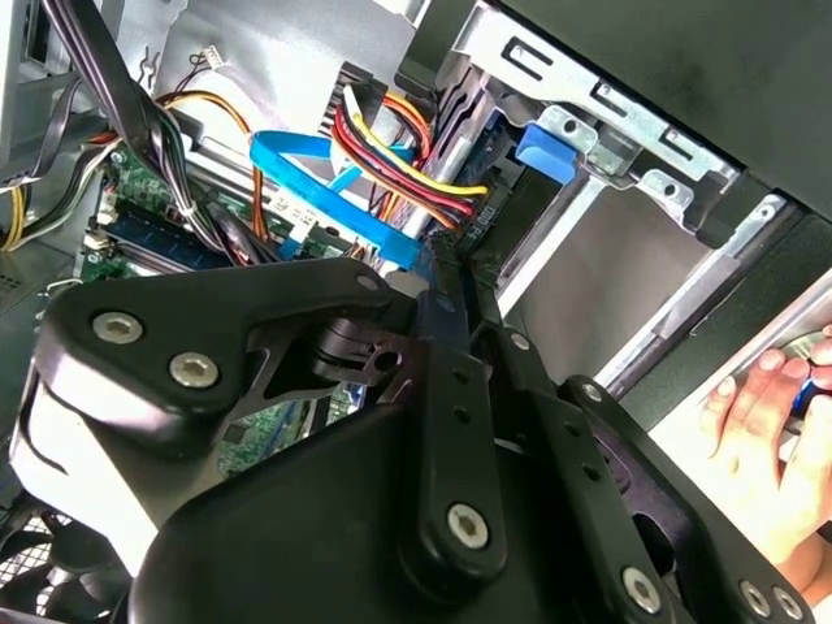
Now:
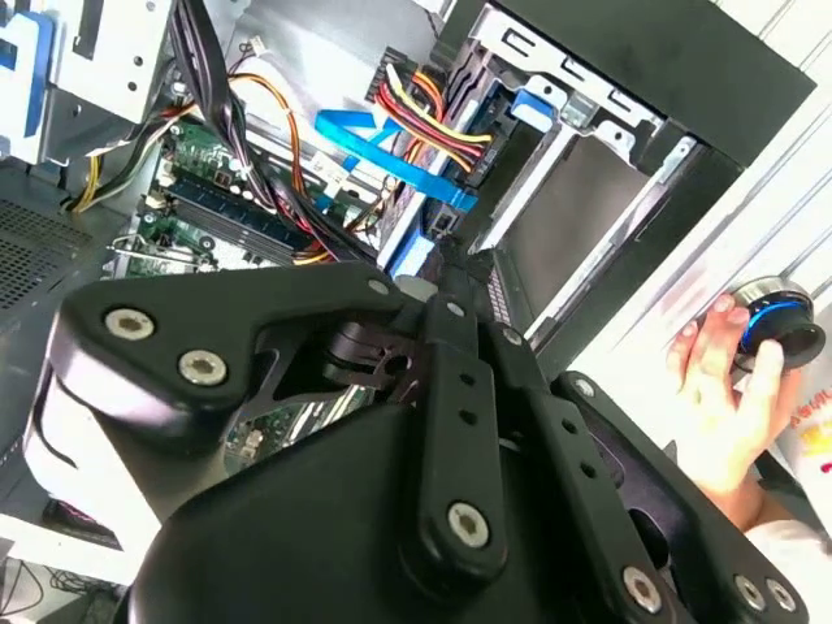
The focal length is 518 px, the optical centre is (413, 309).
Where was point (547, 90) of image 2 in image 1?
[569, 126]
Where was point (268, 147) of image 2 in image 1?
[233, 178]
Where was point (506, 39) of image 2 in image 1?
[508, 54]
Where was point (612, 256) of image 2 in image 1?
[656, 351]
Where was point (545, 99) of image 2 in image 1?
[565, 139]
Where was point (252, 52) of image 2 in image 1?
[207, 65]
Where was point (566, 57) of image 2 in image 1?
[598, 81]
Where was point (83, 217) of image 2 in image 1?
[15, 257]
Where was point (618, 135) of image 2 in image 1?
[669, 189]
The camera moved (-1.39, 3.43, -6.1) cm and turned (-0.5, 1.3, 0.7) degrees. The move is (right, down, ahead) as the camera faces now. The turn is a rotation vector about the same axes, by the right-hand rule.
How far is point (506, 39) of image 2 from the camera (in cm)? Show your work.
In image 1: (508, 54)
Lens distortion: small
Without the rotation = (508, 54) rotated by (0.5, -1.3, -0.7) degrees = (493, 48)
Disparity in x = 493 − 506 = -13 px
Pixels from centre = 493 − 413 = 80 px
Depth = (focal length × move right − pixels from centre × move ahead) / disparity = (518 × (-1.39) − 80 × (-6.1)) / (-13) = (-720.02 − (-488)) / (-13) = -232.02 / (-13) = 17.8 cm
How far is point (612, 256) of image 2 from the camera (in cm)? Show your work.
In image 1: (656, 351)
Lens distortion: small
Without the rotation = (656, 351) rotated by (0.5, -1.3, -0.7) degrees = (642, 343)
Disparity in y = 343 − 256 = 87 px
Pixels from centre = 343 − 309 = 34 px
Depth = (focal length × move down − pixels from centre × move ahead) / disparity = (518 × 3.43 − 34 × (-6.1)) / 87 = (1776.74 − (-207.4)) / 87 = 1984.14 / 87 = 22.8 cm
